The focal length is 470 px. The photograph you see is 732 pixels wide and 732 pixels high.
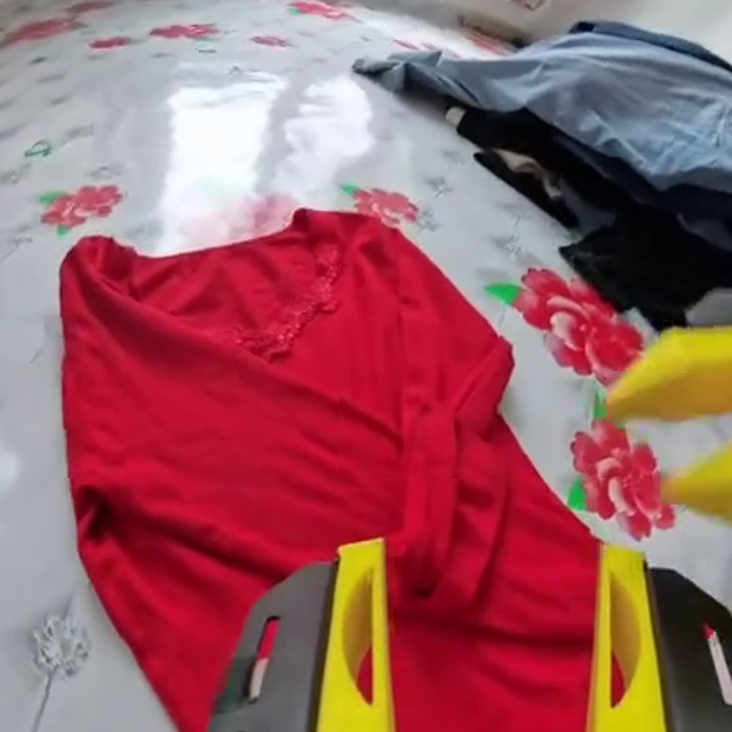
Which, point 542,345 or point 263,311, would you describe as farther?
point 542,345

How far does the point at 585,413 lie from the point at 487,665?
0.899 ft

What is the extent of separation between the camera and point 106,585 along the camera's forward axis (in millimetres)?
220

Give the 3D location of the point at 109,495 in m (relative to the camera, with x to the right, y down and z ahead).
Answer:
(-0.147, 0.059, 0.246)

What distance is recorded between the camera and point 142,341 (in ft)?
1.076

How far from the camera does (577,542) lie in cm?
30.1

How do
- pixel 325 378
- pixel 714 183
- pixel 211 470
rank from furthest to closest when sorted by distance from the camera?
pixel 714 183 > pixel 325 378 > pixel 211 470

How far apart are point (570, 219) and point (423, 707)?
718 millimetres

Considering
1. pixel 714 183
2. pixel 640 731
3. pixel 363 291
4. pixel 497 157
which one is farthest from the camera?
pixel 497 157

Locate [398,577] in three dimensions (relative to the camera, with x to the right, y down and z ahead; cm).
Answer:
(1.6, 12.0, 25.5)

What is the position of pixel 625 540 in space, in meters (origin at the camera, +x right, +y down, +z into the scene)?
(0.217, 0.137, 0.332)

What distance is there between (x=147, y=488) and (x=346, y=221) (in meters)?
0.318

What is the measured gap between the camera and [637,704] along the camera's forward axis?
53 mm

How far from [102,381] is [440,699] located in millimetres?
292

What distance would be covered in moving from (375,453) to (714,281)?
60.0 cm

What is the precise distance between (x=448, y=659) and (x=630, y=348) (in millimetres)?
454

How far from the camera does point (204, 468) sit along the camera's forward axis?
283 millimetres

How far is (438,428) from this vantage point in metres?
0.341

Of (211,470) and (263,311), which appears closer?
(211,470)

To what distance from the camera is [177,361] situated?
1.077 ft

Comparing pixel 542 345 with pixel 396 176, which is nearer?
pixel 542 345

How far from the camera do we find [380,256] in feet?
1.497

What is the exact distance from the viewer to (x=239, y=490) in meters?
0.278
